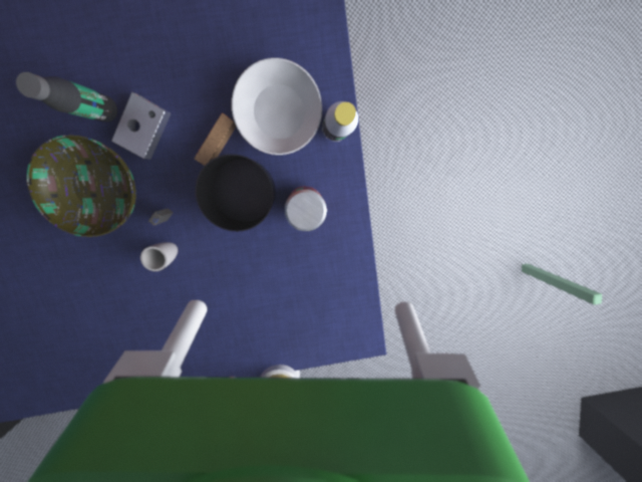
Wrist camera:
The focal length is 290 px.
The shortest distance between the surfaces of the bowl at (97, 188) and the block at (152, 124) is 1.3 cm.
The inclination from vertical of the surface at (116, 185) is 88 degrees.
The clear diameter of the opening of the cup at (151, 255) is 3.9 cm.
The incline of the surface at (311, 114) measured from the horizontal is 49 degrees.
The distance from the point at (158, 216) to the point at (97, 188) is 14.6 cm.
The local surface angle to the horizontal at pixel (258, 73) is 53 degrees.
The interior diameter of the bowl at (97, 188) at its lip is 16.8 cm.
